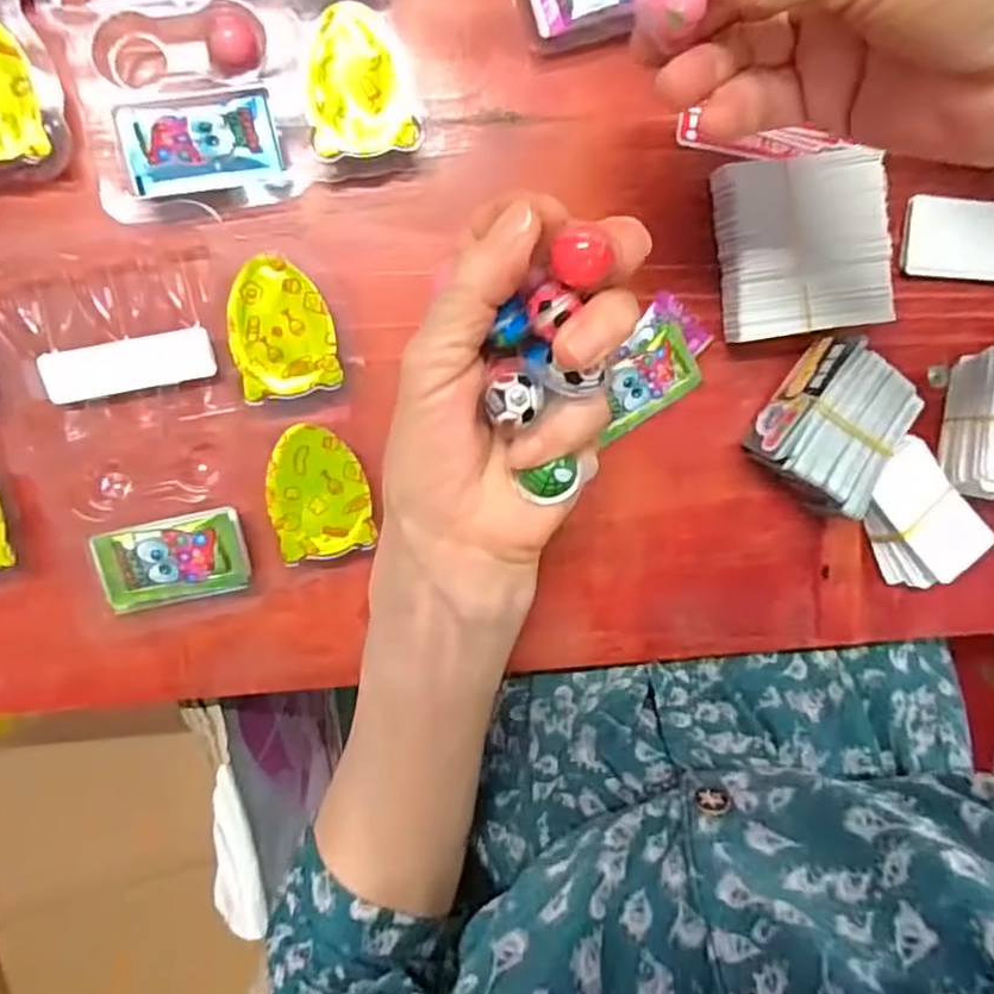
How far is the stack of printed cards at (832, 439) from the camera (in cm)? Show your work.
Edge pixels: (888, 361), (792, 488)
Physical size ≈ 6.6 cm
Apparent size = √((888 - 792)² + (488 - 361)²) = 159 px
Focal length ≈ 720 px
Distance = focal length · physical size / apparent size = 720 · 6.6 / 159 = 29.9 cm
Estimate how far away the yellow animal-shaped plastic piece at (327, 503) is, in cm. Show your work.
Edge pixels: (320, 425), (320, 563)
Physical size ≈ 5.5 cm
Apparent size = 563 - 425 = 138 px
Distance = focal length · physical size / apparent size = 720 · 5.5 / 138 = 28.7 cm
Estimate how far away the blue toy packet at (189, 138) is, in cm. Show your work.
Edge pixels: (122, 155), (278, 135)
Physical size ≈ 5.9 cm
Apparent size = √((278 - 122)² + (155 - 135)²) = 157 px
Distance = focal length · physical size / apparent size = 720 · 5.9 / 157 = 27.1 cm
